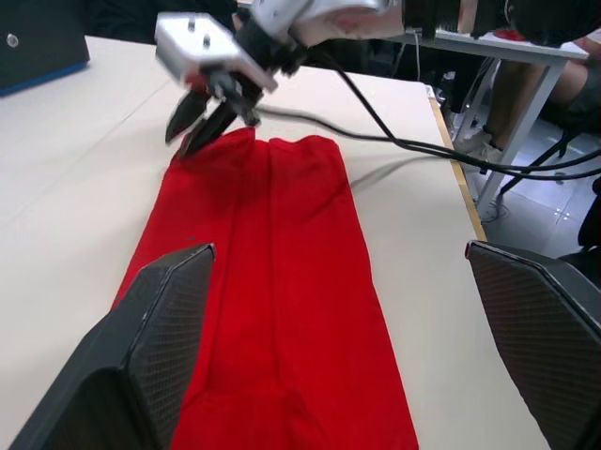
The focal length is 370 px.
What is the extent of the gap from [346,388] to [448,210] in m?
0.202

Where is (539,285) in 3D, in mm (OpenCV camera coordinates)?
(46, 12, 70)

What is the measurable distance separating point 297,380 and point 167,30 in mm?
237

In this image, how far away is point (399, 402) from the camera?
19.4 cm

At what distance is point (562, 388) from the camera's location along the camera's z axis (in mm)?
64

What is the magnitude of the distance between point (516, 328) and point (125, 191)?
1.031ft

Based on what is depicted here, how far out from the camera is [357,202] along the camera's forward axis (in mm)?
329

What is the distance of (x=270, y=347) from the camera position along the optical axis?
0.701 feet

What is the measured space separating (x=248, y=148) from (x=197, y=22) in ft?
0.445

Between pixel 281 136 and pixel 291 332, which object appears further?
pixel 281 136

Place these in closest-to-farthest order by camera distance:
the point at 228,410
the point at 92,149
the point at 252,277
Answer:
1. the point at 228,410
2. the point at 252,277
3. the point at 92,149

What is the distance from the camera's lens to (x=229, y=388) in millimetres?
193

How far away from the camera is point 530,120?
3.171 feet

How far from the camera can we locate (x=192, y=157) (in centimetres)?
35.9

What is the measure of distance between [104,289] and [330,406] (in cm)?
16.0

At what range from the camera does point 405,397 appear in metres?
0.196

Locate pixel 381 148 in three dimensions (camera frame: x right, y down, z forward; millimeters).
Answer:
(90, -84, 411)

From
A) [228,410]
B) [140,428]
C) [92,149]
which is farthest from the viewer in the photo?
[92,149]

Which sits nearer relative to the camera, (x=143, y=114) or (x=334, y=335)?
(x=334, y=335)

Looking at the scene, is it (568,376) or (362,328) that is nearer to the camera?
(568,376)

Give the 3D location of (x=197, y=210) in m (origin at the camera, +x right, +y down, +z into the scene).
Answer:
(-0.084, -0.011, 0.303)

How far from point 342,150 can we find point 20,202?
29.8 centimetres

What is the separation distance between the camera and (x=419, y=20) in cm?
27.0
